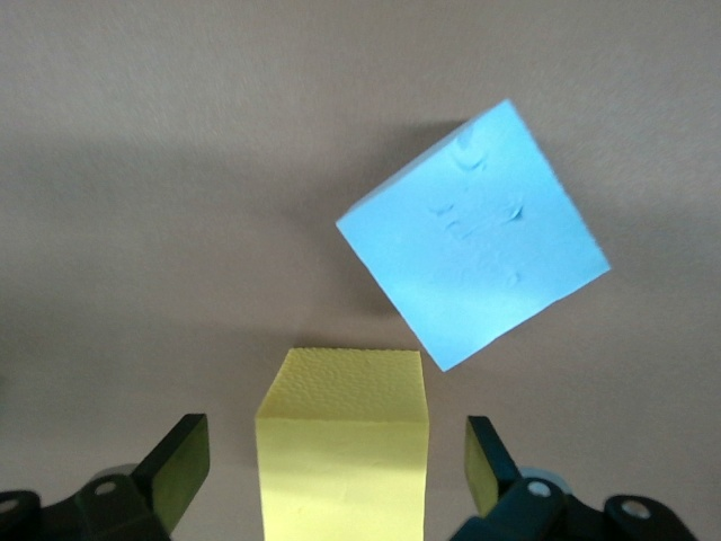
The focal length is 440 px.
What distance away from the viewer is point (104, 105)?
0.183 metres

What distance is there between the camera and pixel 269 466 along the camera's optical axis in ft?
0.497

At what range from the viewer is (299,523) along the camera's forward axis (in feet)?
0.514

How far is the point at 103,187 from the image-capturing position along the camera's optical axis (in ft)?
0.629

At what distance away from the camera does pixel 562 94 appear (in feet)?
0.560

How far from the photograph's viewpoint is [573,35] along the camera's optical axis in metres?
0.165

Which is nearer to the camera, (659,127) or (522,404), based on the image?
(659,127)

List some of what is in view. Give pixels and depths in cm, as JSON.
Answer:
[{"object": "yellow cube", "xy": [344, 445], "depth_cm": 14.9}, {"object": "light blue cube", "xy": [472, 248], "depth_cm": 12.9}]

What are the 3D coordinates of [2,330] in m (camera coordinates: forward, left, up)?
(0.213, 0.178, -0.027)

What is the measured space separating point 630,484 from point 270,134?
0.237 m

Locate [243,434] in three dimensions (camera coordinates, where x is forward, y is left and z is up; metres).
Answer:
(0.220, 0.061, -0.081)

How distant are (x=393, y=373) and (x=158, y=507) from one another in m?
0.098

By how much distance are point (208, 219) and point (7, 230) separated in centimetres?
9.6

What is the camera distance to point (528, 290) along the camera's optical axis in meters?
0.132

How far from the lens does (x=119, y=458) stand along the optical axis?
0.228 metres

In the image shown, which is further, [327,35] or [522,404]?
[522,404]

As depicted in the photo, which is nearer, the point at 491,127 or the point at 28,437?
the point at 491,127

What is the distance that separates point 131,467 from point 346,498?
5.15 inches
